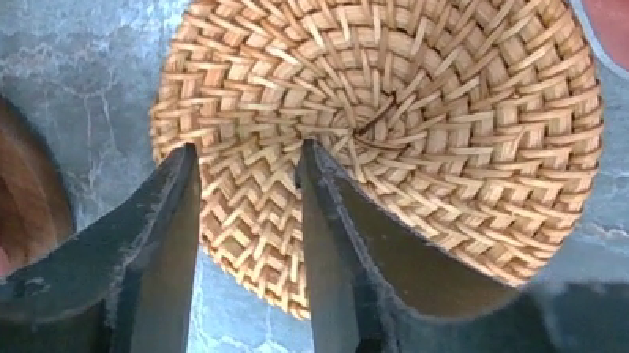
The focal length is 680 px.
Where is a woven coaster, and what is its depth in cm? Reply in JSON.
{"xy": [412, 51], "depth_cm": 14.3}
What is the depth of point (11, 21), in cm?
17.4
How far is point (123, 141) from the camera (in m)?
0.17
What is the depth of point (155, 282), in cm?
9.7
